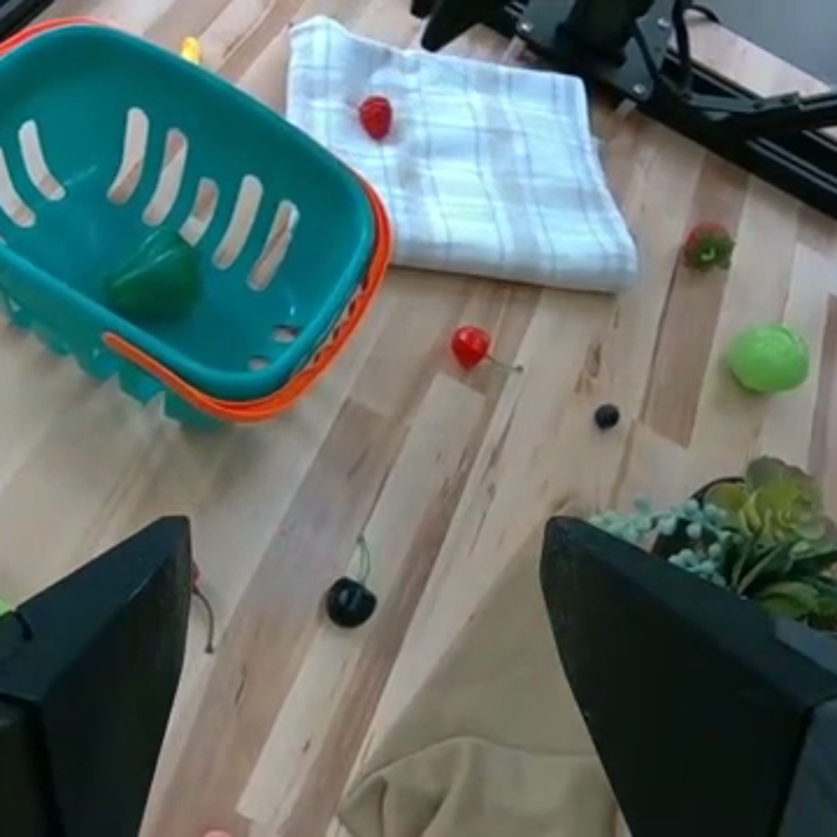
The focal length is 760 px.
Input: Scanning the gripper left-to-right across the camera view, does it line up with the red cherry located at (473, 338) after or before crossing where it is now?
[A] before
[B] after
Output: [B]
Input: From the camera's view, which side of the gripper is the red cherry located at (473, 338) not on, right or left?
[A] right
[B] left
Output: [B]
